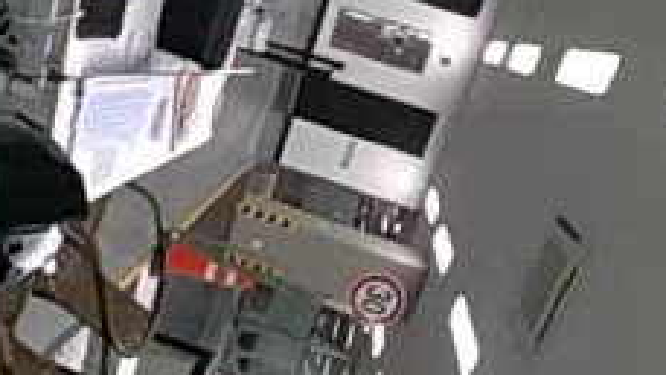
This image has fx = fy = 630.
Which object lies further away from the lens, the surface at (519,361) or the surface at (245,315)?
The surface at (245,315), by depth.
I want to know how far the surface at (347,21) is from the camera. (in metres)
Somewhere near 8.81 meters.
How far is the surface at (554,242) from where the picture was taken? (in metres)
4.49 meters, roughly.
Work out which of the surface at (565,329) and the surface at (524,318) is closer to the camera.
The surface at (565,329), by the look of it.
